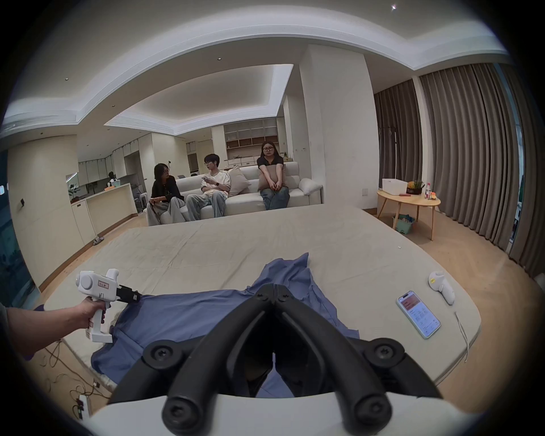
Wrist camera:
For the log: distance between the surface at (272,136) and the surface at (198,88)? around 3.18 m
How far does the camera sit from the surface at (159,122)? around 3.63 m
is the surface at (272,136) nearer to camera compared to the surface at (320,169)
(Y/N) N
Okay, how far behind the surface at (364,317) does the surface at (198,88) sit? around 2.17 m
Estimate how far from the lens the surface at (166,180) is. around 2.02 m
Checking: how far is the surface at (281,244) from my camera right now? around 0.68 m
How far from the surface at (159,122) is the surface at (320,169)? around 5.01 m
